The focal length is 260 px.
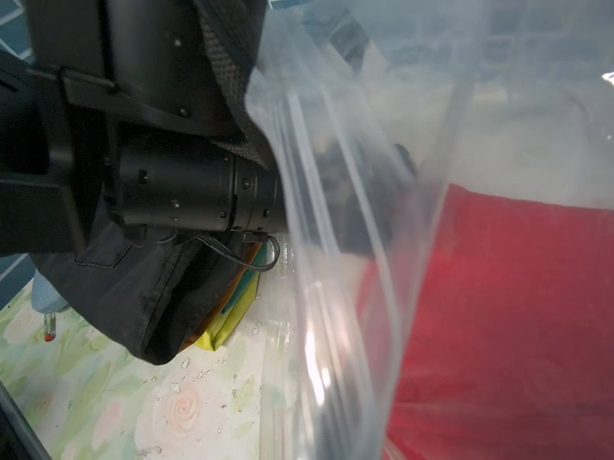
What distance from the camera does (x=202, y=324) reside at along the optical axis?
255mm

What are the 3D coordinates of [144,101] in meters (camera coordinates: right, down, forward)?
(-0.060, -0.045, 0.105)

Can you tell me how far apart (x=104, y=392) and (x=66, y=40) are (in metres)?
0.39

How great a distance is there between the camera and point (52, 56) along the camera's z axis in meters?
0.10

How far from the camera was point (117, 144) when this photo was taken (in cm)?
12.3

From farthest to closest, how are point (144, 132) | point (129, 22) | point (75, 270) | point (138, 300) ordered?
point (75, 270), point (138, 300), point (144, 132), point (129, 22)

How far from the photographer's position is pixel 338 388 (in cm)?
24.7

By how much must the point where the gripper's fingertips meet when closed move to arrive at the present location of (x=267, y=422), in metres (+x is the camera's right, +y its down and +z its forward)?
(-0.048, 0.128, 0.167)

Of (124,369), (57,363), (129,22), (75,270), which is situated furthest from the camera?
(57,363)

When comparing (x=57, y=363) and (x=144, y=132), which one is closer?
(x=144, y=132)

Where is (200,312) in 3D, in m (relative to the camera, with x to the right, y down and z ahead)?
(-0.094, 0.070, 0.240)

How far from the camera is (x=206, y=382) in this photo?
0.998 ft

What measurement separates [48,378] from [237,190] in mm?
447

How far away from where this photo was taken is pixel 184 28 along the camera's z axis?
3.80 inches

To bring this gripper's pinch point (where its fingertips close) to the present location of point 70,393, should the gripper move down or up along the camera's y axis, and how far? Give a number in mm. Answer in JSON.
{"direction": "down", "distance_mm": 144}

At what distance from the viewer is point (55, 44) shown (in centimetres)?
9.4

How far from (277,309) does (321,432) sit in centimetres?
26.5

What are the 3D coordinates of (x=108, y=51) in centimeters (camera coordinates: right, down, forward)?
(-6.9, -5.8, 9.9)

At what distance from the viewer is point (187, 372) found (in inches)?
12.54

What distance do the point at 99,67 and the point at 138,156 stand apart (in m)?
0.03

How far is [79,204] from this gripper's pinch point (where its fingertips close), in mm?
123

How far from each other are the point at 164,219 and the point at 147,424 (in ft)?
0.93

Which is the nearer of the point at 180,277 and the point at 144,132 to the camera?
the point at 144,132

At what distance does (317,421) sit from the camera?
0.07 m

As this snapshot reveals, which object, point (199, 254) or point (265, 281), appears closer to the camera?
point (199, 254)
